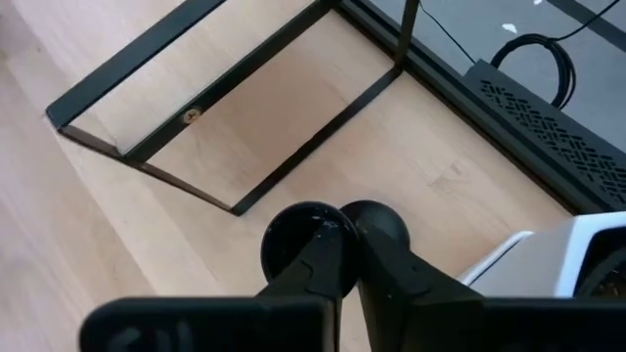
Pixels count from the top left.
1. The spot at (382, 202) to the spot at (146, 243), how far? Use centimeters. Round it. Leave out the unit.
17
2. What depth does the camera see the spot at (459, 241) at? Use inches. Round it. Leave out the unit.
8
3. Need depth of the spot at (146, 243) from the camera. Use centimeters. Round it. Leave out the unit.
22
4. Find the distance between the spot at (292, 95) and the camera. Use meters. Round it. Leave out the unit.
0.22
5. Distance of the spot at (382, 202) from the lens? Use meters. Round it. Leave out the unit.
0.22
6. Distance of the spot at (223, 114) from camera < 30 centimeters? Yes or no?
Yes
